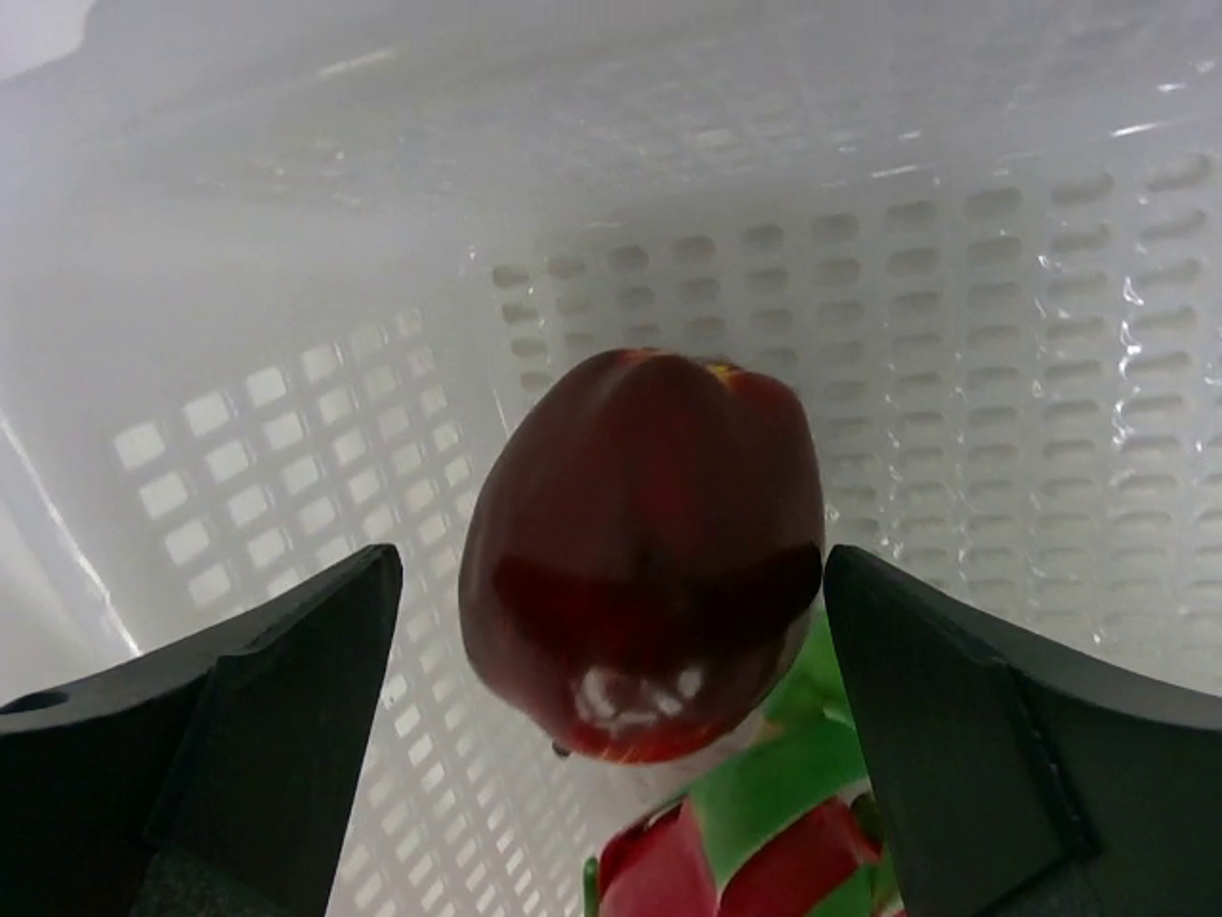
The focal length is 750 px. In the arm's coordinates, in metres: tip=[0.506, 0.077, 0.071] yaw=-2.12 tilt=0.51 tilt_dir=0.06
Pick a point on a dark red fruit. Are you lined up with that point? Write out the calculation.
Dark red fruit: at (642, 572)
Going straight down, the gripper lands at: (609, 564)
Error right in the picture ~ 0.010 m
Error up in the picture ~ 0.008 m
Picture right, in the arm's axes = (cos(yaw), sin(yaw)) = (cos(-2.12), sin(-2.12)) = (-0.522, -0.853)
Picture up, in the arm's axes = (-sin(yaw), cos(yaw)) = (0.853, -0.522)
Move = error right * picture right + error up * picture up = 0.010 * (-0.522, -0.853) + 0.008 * (0.853, -0.522) = (0.002, -0.013) m
New position = tip + move = (0.506, 0.077) + (0.002, -0.013) = (0.508, 0.064) m
Length of the move = sqrt(0.002**2 + (-0.013)**2) = 0.013 m
Lined up (within 0.02 m)? 0.013 < 0.02, so yes
